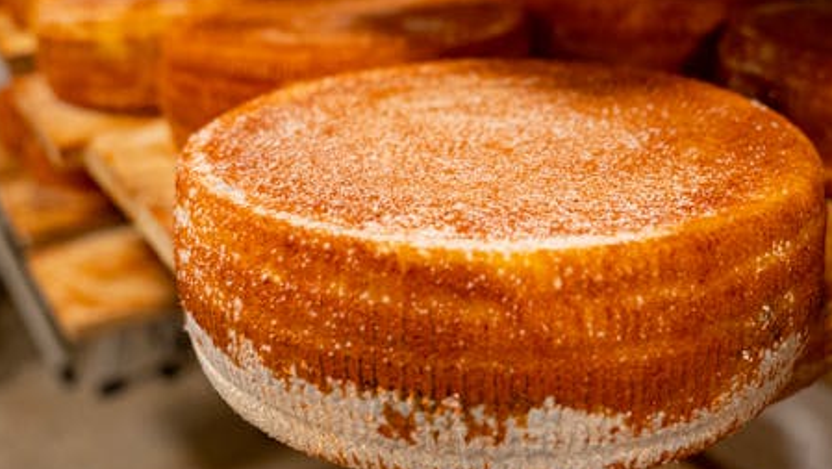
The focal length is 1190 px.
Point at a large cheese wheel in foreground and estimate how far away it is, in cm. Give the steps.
Pixel: (497, 267)
Edge pixels: (180, 267), (819, 267)
Span in the image = 819 − 180 = 639 px
True span ≈ 30.9 cm
Depth = focal length × true span ÷ span in the image = 1190 × 30.9 ÷ 639 = 57.5 cm
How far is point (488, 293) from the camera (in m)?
0.545
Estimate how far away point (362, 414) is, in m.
0.566
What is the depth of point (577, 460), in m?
0.565
